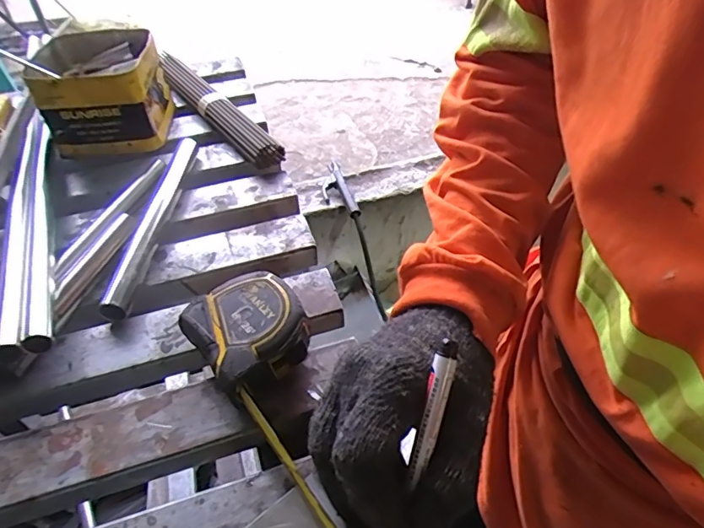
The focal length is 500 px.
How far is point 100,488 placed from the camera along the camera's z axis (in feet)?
1.003

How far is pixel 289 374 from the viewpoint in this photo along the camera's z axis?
342 mm

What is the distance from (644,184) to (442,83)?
1.929 metres

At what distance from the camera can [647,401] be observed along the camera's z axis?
260 millimetres

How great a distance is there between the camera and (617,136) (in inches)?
8.87

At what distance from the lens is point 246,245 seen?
17.53 inches

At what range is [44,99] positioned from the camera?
0.496 meters

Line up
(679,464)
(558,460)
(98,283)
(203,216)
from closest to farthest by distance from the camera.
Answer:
1. (679,464)
2. (558,460)
3. (98,283)
4. (203,216)

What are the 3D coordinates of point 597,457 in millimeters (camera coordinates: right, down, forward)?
(164, 129, 331)

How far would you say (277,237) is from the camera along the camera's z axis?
1.483ft

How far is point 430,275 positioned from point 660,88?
0.162 meters

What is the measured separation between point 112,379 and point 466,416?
0.828 feet

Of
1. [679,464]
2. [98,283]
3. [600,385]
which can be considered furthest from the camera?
[98,283]

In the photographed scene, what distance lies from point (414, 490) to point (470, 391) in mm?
59

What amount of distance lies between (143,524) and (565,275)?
29.5 centimetres

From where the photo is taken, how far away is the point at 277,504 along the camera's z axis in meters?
0.286

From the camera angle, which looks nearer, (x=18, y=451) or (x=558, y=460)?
(x=18, y=451)

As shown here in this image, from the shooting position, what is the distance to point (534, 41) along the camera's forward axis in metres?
0.325

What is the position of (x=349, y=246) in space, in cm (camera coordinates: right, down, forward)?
(-0.8, -4.7, 135.8)

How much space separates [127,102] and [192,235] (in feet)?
0.552

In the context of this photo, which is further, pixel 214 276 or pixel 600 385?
pixel 214 276

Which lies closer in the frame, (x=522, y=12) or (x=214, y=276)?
(x=522, y=12)

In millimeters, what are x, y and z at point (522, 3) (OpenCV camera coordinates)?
(110, -167, 318)
